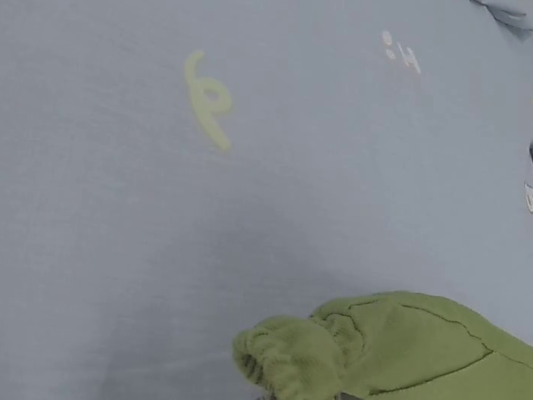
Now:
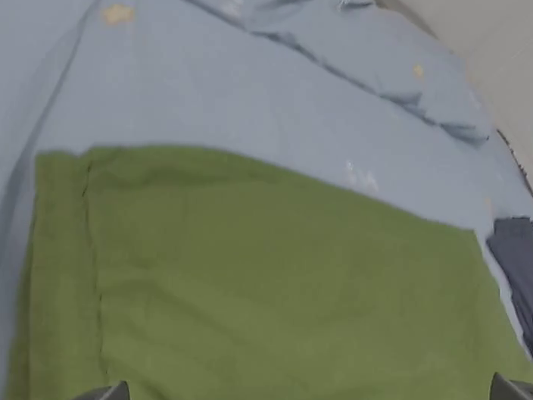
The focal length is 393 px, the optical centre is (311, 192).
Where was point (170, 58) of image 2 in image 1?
out of view
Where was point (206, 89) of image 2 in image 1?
out of view
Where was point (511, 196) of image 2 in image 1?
out of view
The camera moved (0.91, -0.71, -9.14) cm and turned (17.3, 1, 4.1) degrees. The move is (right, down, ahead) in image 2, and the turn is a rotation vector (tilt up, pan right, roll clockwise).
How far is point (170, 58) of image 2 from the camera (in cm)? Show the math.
Same point in image 1: out of view, so can't triangulate
Depth by eye ≈ 34.6 cm
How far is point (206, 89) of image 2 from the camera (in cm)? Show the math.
Same point in image 1: out of view, so can't triangulate
Depth by eye ≈ 35.0 cm
